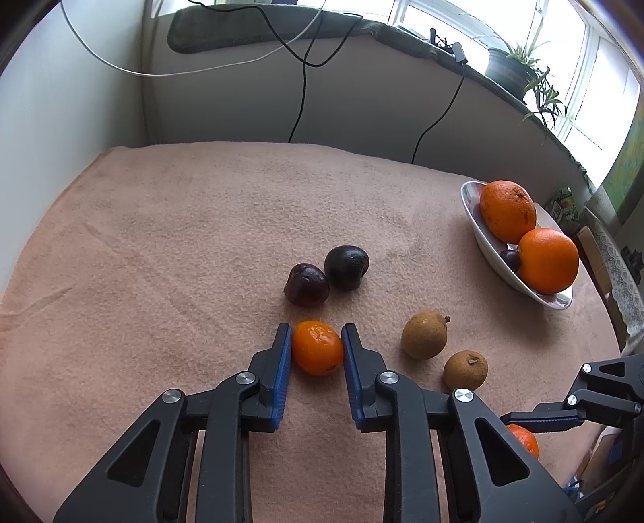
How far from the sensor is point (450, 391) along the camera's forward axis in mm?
115

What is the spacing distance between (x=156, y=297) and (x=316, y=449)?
4.54 inches

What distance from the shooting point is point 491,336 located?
5.72 inches

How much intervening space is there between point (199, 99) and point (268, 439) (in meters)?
0.437

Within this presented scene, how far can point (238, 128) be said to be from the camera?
350 mm

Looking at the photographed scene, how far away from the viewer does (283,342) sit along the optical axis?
0.103m

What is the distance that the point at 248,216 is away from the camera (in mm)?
173

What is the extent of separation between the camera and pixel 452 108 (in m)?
0.349

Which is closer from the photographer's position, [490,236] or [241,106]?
[490,236]

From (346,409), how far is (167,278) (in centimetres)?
12.3

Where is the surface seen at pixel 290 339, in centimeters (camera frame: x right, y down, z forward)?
(-1.2, 3.3, 11.0)

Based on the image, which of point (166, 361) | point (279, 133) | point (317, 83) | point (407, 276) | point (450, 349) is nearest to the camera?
point (166, 361)

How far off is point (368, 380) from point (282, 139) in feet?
1.304

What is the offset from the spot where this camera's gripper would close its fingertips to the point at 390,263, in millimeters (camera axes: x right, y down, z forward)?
(52, -38, 39)

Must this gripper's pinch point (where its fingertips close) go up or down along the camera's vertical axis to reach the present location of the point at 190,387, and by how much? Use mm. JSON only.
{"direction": "down", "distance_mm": 21}

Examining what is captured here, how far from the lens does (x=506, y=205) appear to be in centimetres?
18.7

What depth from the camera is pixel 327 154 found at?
0.257m

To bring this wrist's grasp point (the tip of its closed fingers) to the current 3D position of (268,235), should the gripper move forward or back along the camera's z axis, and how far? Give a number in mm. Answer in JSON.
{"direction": "forward", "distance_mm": 35}

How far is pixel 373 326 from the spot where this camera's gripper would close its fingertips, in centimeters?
3.4

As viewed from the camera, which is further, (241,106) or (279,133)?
(279,133)

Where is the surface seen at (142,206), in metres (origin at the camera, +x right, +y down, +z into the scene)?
(-0.141, -0.049, 0.159)

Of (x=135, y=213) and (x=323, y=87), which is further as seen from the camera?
(x=323, y=87)

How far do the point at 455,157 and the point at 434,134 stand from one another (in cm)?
8.7

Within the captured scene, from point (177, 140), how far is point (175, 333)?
0.388 m

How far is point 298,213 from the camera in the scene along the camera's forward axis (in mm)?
184

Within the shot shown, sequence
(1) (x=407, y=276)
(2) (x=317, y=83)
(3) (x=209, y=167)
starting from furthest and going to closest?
(2) (x=317, y=83) > (3) (x=209, y=167) > (1) (x=407, y=276)

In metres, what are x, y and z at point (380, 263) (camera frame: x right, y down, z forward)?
(0.044, -0.003, 0.168)
